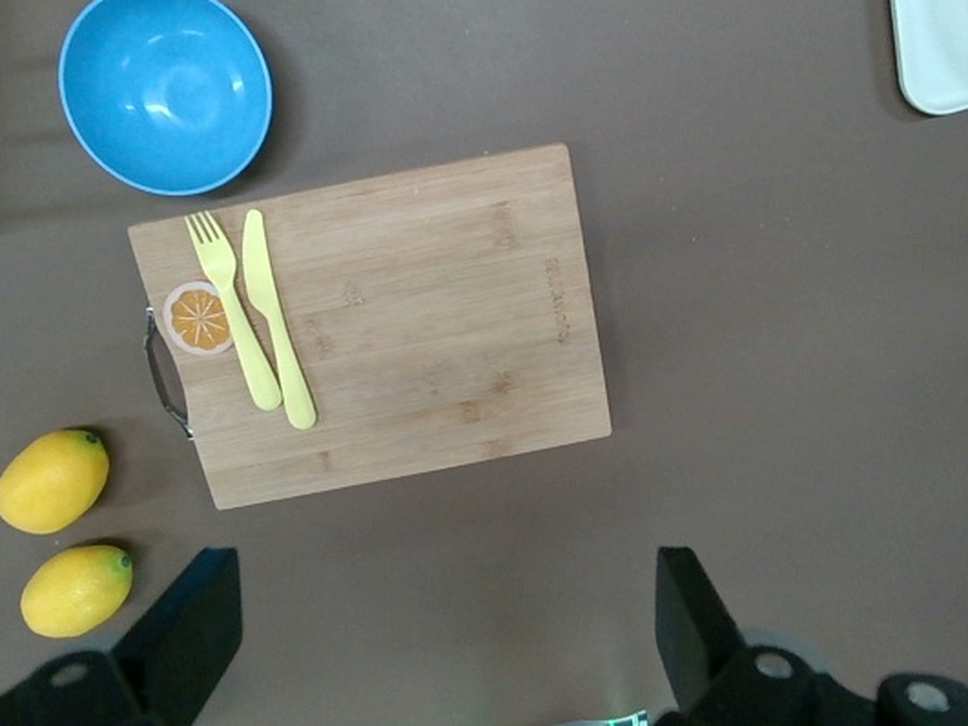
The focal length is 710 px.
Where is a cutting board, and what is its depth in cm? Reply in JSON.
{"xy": [434, 287], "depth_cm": 53.7}
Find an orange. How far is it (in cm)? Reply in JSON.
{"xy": [194, 314], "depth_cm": 52.8}
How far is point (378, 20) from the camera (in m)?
0.502
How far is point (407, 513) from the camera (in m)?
0.594
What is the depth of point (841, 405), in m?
0.595
